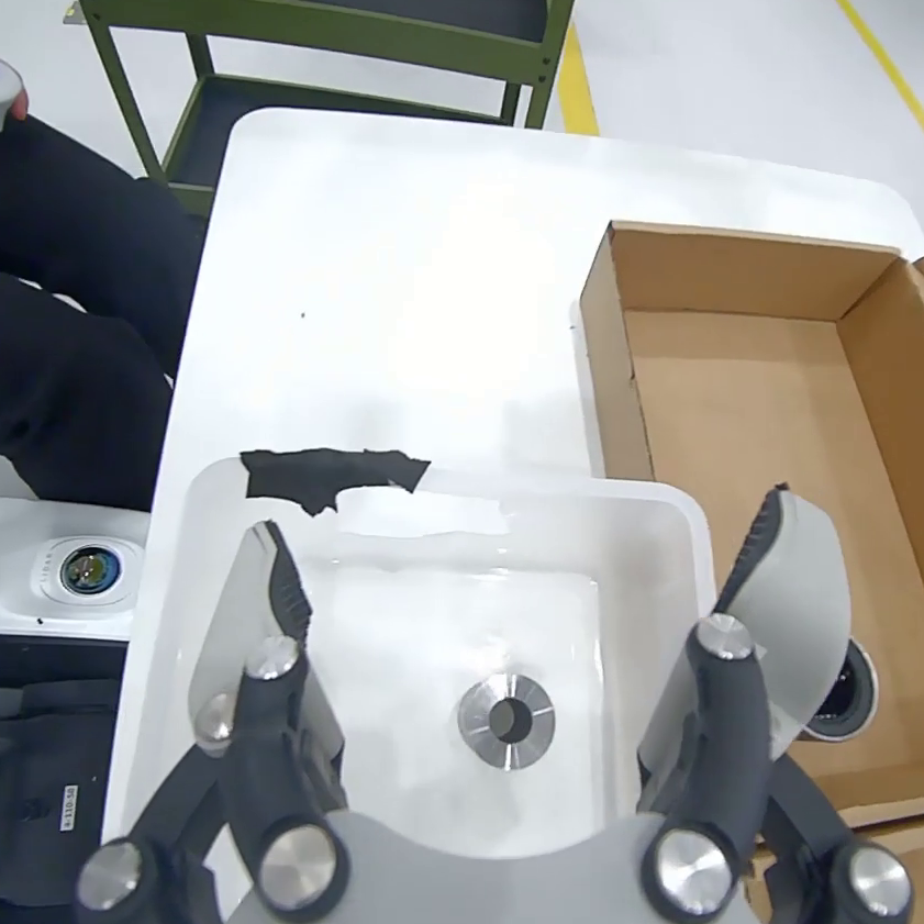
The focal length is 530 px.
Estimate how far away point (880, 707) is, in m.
0.291
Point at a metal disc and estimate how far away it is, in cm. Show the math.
Position in the image: (505, 712)
Endpoints: (474, 685), (543, 754)
Size in pixels = sqrt((543 - 474)^2 + (754 - 685)^2) = 98 px
Actual size ≈ 3.9 cm
Distance = focal length * actual size / size in pixels = 530 * 3.9 / 98 = 21.1 cm
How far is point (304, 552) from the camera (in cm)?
26.8
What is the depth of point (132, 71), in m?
1.162
